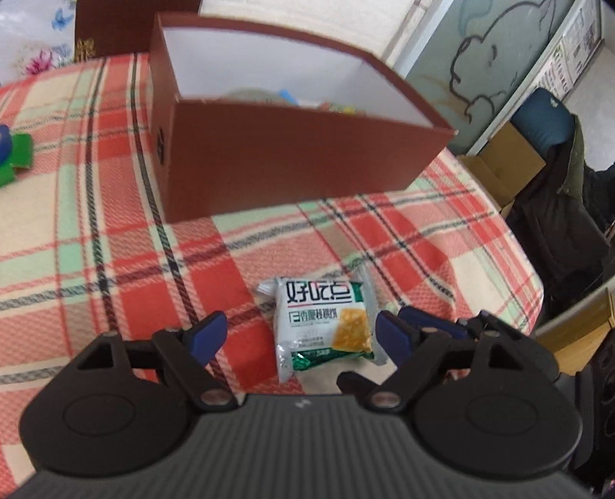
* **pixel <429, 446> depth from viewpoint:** 43 mm
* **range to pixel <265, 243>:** 213 mm
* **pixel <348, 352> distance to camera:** 155 mm
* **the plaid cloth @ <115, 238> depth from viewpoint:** 170 mm
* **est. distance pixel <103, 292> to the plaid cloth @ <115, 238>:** 42 mm
